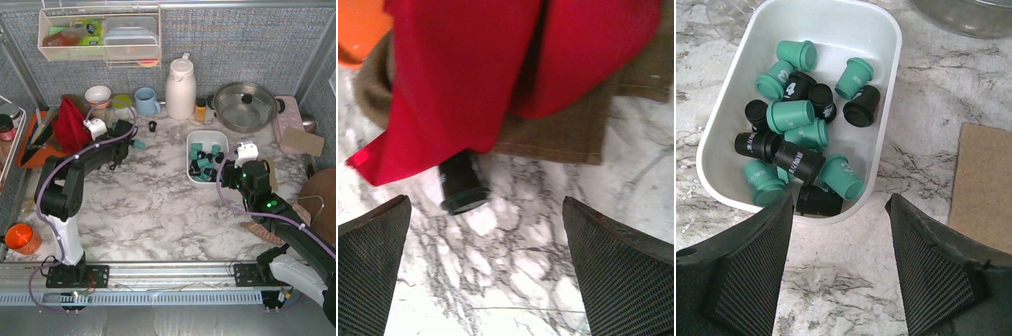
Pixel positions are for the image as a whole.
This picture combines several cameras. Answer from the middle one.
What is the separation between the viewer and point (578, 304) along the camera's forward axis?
199 mm

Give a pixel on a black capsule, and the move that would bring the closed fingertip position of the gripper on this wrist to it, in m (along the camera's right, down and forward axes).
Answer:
[461, 186], offset (-0.013, -0.006, 0.029)

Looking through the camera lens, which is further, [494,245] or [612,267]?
[494,245]

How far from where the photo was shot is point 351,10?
224mm

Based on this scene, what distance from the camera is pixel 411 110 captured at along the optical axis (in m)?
0.160

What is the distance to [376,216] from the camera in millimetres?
105

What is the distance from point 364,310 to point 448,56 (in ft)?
0.359

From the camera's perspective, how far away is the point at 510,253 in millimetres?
205

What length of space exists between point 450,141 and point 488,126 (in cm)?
2.5

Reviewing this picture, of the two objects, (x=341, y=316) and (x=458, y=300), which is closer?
(x=341, y=316)

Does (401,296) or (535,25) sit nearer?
(535,25)

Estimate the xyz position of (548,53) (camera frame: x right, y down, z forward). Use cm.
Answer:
(2.3, -6.1, 14.8)

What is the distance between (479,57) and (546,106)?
0.200 ft

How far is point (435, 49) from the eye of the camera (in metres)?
0.120

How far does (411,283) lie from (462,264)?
0.140 feet

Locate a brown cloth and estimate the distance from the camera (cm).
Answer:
(579,133), 20.7 cm

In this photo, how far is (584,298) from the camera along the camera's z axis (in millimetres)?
120

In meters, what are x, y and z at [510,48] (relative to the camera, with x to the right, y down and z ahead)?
(0.002, -0.060, 0.137)

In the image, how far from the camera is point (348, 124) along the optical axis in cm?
22.1

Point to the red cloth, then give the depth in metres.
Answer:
(474,77), 0.139 metres
